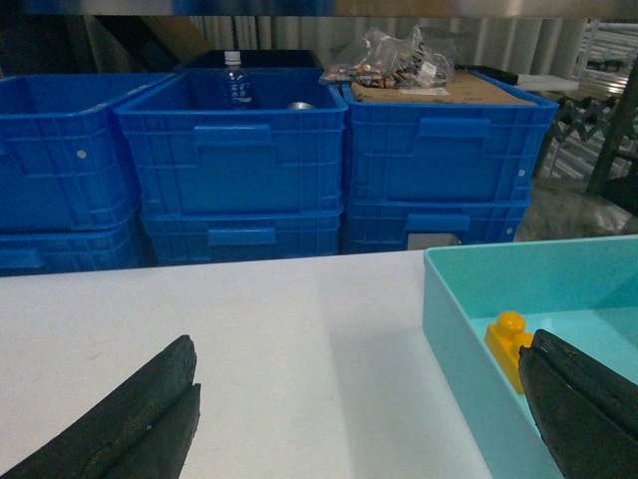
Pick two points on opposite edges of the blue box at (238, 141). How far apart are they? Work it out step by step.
Real size ≈ 29.3 cm
Endpoints: (130, 144), (340, 140)
Size in the image = √((340 - 130)² + (144 - 140)²) = 210 px
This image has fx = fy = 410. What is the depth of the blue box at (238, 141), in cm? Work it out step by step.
Distance = focal length · real size / size in the image = 410 · 29.3 / 210 = 57.2 cm
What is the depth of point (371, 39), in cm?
76.0
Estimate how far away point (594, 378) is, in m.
0.080
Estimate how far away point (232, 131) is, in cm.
53.9
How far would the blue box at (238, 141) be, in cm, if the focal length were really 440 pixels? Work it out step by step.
Distance = focal length · real size / size in the image = 440 · 29.3 / 210 = 61.4 cm
